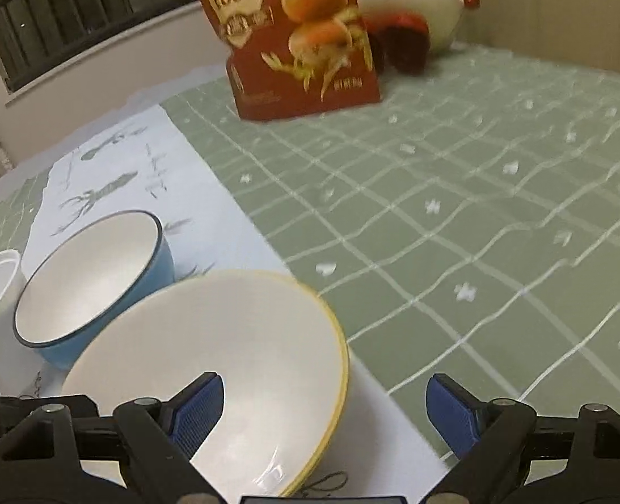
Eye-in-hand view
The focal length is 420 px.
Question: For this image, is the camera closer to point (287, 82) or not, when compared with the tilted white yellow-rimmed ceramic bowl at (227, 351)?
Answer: No.

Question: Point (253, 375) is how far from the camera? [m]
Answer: Somewhere near 0.212 m.

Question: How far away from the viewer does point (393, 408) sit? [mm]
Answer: Close to 197 mm.

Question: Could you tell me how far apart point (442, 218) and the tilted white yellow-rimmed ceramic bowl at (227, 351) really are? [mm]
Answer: Roughly 189 mm in a straight line.

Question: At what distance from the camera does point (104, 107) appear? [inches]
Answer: About 76.2 in.

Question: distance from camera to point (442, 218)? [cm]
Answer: Close to 31.2 cm.

